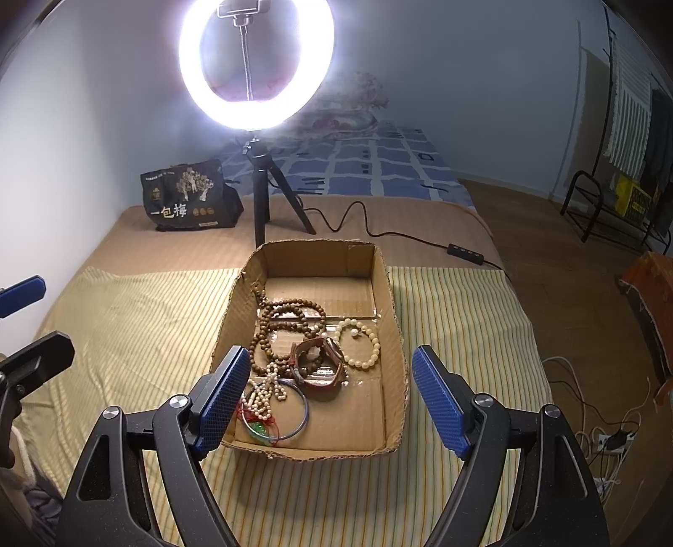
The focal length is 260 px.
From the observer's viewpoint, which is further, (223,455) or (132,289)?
(132,289)

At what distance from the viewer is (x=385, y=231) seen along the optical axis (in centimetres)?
46.8

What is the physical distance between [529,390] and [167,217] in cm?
72.3

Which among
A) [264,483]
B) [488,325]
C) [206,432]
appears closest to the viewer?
[206,432]

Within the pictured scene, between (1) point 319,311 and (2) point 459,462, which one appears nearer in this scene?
(2) point 459,462

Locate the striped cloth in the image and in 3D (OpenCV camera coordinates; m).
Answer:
(139,320), at (-0.310, 0.066, 0.331)

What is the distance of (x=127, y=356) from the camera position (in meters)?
0.282

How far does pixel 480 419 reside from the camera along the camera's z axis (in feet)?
0.207

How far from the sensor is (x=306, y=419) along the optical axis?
227mm

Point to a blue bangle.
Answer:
(301,415)

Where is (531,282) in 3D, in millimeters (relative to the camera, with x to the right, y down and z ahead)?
(798, 12, 810)

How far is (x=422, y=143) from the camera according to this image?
1015 millimetres

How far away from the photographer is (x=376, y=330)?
1.009 feet

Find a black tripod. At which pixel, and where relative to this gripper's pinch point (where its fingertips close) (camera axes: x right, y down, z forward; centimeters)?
(261, 198), offset (-11.1, -16.4, 25.4)

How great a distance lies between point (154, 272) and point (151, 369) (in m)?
0.219

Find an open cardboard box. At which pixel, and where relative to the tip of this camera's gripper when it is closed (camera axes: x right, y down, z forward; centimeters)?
(389, 295), offset (6.2, -2.0, 14.8)

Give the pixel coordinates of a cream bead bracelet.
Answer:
(372, 351)

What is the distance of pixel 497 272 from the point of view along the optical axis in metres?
0.370

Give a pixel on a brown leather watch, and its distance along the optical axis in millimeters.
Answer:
(320, 366), 278 millimeters

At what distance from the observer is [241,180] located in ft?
2.278

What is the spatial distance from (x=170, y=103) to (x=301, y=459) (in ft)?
3.599

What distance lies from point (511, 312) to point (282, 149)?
3.152ft

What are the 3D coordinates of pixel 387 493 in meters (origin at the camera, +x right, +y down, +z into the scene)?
(0.052, 0.200, 0.176)
